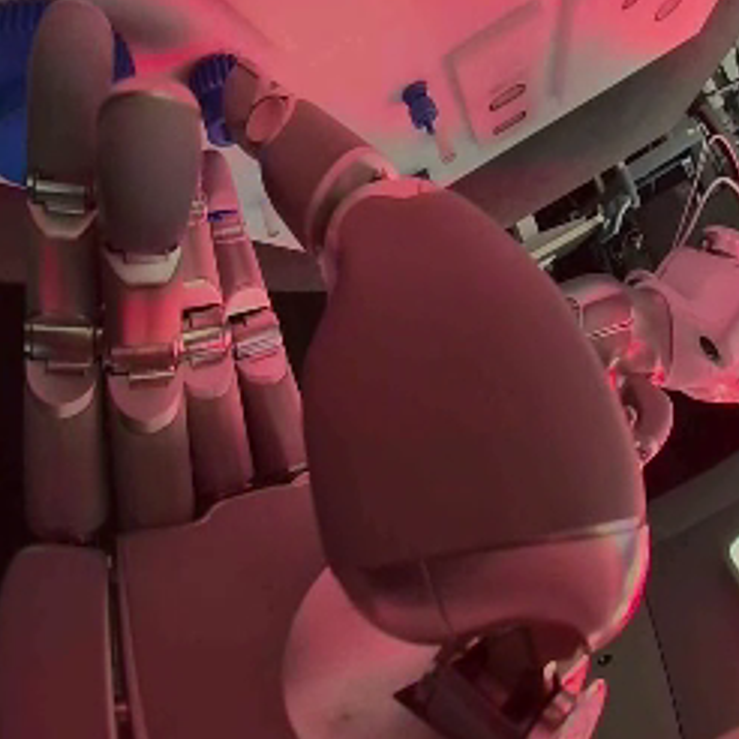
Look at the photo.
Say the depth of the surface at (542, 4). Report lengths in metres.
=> 0.138m
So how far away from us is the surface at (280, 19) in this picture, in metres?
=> 0.097m
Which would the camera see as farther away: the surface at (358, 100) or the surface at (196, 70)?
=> The surface at (358, 100)
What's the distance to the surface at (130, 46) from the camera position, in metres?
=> 0.087m
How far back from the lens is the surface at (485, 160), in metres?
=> 0.302m
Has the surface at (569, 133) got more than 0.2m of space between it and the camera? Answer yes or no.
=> Yes
